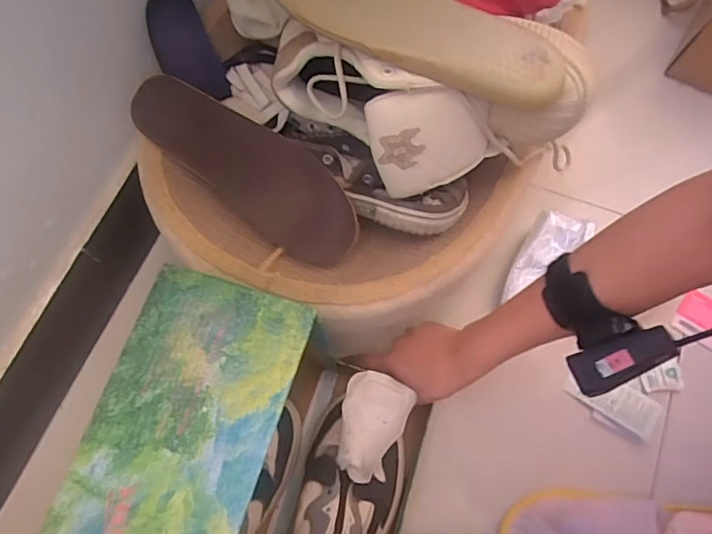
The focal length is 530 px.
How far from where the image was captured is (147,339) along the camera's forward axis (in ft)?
1.162

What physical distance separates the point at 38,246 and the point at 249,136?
21.7 centimetres

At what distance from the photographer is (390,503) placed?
48.5cm

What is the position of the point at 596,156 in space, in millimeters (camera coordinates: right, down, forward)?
(341, -157, 771)

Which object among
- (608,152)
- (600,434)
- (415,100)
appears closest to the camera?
(415,100)

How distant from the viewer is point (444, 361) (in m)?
0.469

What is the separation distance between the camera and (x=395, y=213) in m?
0.442

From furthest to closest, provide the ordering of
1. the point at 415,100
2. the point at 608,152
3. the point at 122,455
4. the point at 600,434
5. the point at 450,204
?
the point at 608,152 → the point at 600,434 → the point at 450,204 → the point at 415,100 → the point at 122,455

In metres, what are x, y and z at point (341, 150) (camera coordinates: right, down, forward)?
(-0.013, -0.104, 0.474)

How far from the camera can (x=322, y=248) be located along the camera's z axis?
0.445m

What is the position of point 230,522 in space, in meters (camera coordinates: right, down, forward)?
(-0.074, 0.149, 0.309)

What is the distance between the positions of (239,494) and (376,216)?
24.1 centimetres

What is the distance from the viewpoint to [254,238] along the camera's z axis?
0.470 meters

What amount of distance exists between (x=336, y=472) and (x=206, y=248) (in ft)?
0.748

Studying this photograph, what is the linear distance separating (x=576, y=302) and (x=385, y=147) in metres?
0.180

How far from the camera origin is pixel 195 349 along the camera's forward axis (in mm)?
350

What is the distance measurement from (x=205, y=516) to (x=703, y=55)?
0.777 meters

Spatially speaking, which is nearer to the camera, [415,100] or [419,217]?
[415,100]

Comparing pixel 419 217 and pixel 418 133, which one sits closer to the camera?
pixel 418 133

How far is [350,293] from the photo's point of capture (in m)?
0.432

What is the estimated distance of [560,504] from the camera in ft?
1.696

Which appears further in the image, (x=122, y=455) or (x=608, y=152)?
(x=608, y=152)

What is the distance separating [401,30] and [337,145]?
0.132 m
